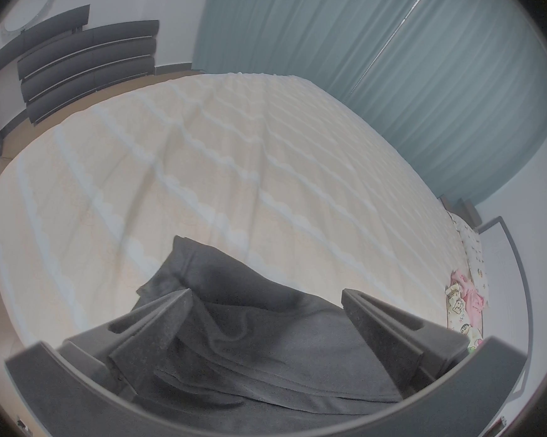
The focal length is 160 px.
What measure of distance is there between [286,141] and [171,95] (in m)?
0.248

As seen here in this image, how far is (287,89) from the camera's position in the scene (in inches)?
21.02

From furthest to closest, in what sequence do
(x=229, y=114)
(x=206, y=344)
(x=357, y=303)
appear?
1. (x=229, y=114)
2. (x=206, y=344)
3. (x=357, y=303)

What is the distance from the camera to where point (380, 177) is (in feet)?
1.415

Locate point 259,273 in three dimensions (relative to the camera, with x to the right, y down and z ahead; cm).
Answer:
(-1.4, 5.4, 15.6)

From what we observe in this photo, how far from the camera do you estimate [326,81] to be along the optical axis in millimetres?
1042

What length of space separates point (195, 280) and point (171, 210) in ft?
0.247

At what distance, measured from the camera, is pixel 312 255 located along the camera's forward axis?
0.636 ft

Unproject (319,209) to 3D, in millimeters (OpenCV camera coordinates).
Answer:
(69, -13, 239)

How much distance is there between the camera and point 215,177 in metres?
0.190

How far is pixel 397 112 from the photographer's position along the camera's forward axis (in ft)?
3.151

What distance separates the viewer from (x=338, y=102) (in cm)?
83.0

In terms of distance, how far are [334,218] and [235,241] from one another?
0.158 meters

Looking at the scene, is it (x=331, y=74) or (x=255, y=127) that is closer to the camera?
(x=255, y=127)

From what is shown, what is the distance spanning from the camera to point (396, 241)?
0.300m

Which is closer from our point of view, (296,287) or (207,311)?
(207,311)

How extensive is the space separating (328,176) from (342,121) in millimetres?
457

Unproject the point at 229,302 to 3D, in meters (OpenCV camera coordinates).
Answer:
(-0.037, 0.072, 0.127)

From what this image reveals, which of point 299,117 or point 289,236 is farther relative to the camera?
point 299,117

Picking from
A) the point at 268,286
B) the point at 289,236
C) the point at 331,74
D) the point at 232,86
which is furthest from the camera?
the point at 331,74

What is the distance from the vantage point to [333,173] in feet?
1.014

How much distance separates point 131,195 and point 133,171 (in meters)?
0.036

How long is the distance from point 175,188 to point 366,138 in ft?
2.456
